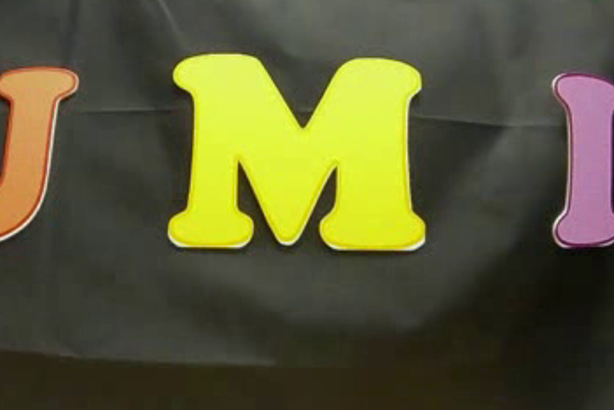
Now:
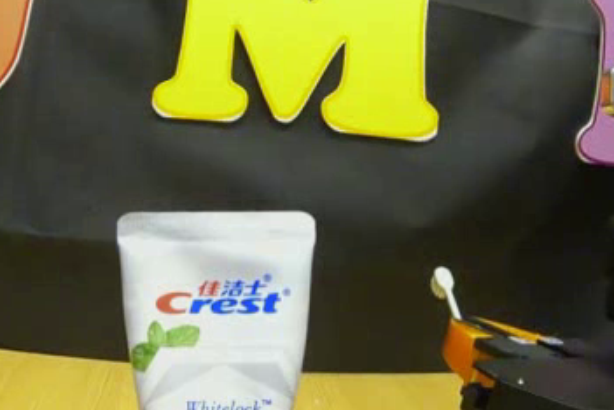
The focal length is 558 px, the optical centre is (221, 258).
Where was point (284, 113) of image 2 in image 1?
[286, 236]
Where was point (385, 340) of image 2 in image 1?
out of view
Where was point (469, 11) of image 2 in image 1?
[446, 121]
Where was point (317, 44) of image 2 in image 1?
[311, 170]
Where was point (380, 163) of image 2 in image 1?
[376, 274]
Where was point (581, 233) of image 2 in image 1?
[565, 313]
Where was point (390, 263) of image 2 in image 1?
[394, 361]
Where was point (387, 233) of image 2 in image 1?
[387, 336]
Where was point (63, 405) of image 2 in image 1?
out of view
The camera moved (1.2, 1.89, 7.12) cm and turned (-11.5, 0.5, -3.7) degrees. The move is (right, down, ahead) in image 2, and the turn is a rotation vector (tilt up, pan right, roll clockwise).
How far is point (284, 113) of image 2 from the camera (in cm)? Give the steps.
Match in image 1: (286, 236)
Lens distortion: too large to triangulate
Depth by eye ≈ 61.0 cm
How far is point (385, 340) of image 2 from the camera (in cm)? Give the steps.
Match in image 1: out of view, so can't triangulate
Depth by eye ≈ 66.9 cm
